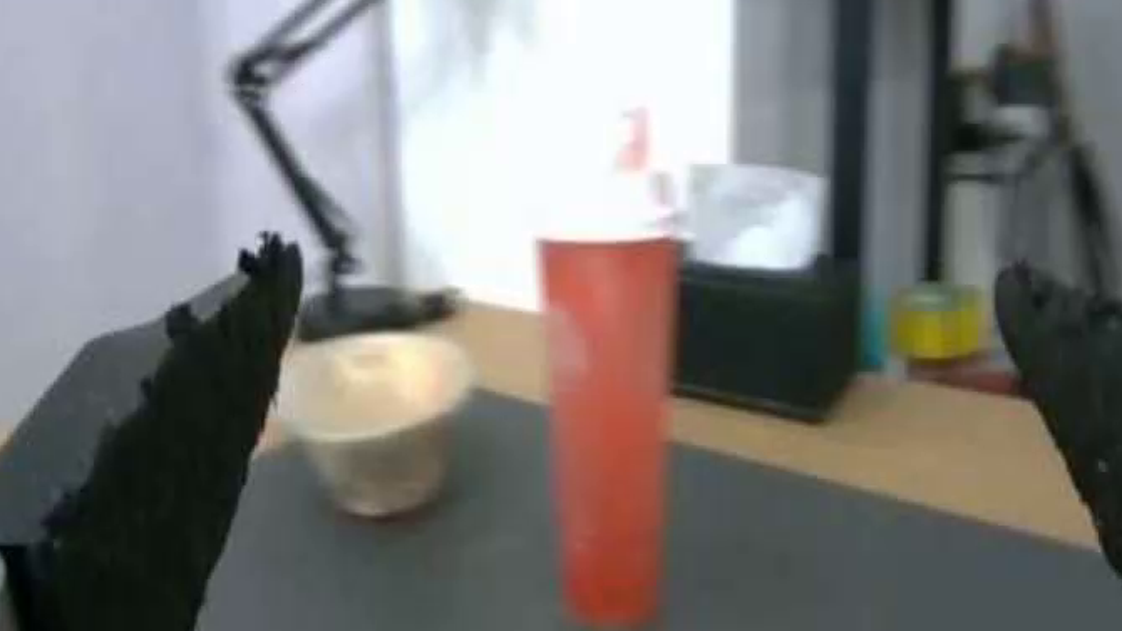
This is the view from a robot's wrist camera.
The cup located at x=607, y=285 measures six centimetres across.
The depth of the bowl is sixty-nine centimetres.
